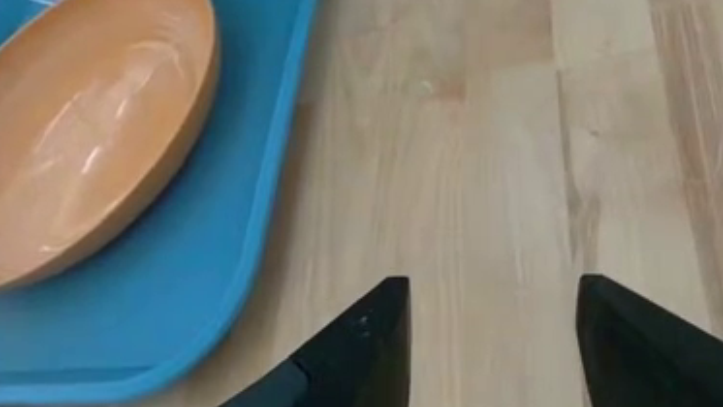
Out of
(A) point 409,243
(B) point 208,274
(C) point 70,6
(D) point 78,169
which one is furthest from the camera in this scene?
(C) point 70,6

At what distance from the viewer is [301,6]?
0.379m

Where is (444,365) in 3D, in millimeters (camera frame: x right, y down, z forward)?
(34, 65, 251)

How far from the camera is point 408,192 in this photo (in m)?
0.303

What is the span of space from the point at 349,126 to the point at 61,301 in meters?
0.196

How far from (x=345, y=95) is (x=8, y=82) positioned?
28.6 centimetres

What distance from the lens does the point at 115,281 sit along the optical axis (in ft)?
1.207

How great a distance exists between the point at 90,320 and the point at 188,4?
0.681 feet

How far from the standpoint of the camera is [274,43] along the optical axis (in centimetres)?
41.0

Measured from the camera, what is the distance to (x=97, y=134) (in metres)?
0.448

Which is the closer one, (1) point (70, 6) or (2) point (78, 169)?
(2) point (78, 169)

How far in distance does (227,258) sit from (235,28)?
18.2 cm

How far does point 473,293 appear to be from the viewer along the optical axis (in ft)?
0.852

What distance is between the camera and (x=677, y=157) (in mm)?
244

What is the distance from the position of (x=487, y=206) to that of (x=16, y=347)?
283 millimetres

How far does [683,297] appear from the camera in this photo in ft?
0.713

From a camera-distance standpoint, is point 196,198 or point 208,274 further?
point 196,198

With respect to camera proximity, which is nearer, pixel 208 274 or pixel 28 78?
pixel 208 274

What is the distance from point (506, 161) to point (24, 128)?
0.368 metres

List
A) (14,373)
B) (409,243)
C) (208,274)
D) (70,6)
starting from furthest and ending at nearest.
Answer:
(70,6), (14,373), (208,274), (409,243)

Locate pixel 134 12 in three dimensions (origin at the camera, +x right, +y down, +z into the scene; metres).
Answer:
(-0.159, -0.136, 0.467)

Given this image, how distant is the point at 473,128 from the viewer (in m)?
0.302

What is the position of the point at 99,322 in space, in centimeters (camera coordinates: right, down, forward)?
(-14.0, 6.5, 35.8)
